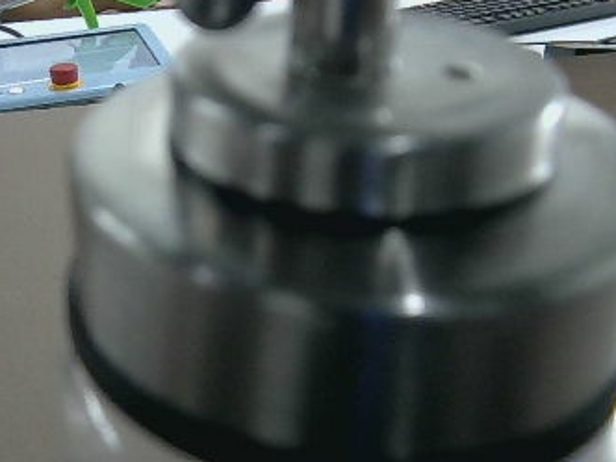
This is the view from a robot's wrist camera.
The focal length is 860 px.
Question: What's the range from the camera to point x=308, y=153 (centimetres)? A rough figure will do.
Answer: Estimated at 27 cm.

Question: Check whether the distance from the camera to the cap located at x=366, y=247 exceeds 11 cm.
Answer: yes

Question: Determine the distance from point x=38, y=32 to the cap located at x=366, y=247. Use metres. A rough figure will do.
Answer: Roughly 0.93 m in a straight line.

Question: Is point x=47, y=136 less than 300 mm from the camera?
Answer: no

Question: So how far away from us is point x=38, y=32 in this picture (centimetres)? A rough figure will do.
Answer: About 109 cm from the camera.

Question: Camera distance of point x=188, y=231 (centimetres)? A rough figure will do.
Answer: Depth: 27 cm.

